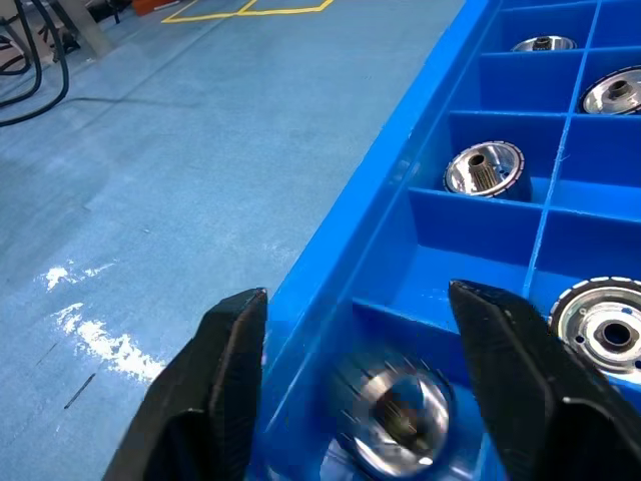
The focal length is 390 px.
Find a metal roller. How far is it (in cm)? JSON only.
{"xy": [488, 169], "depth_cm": 17.3}
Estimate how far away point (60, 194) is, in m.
0.35
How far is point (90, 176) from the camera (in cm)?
35.5
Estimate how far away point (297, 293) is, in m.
0.12
